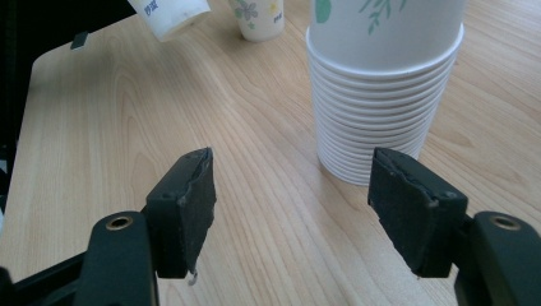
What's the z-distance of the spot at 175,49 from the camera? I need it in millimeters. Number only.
357

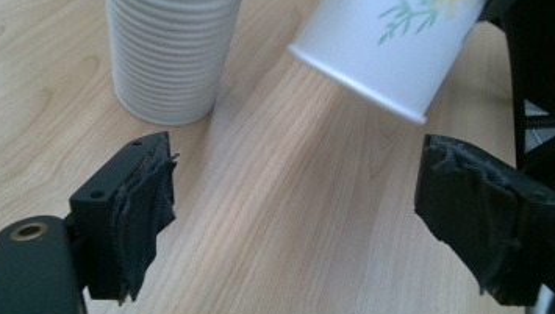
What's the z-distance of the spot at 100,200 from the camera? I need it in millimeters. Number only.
63

